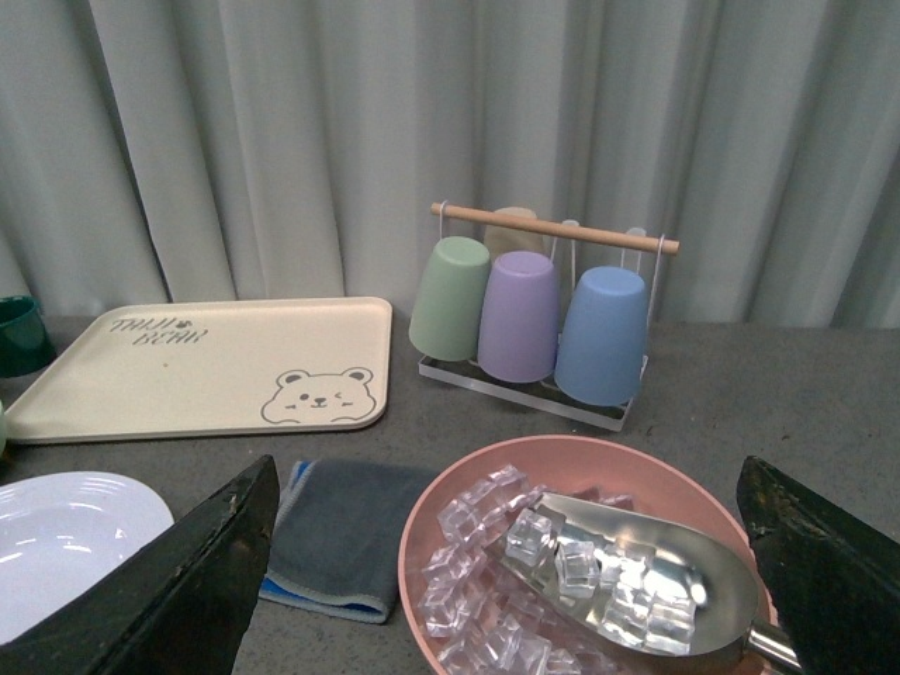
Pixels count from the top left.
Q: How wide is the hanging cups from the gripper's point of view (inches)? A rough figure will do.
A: About 3 inches.
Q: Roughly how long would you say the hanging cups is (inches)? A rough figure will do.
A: About 5 inches.
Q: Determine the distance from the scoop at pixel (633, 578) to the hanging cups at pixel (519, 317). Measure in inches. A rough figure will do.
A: About 10 inches.
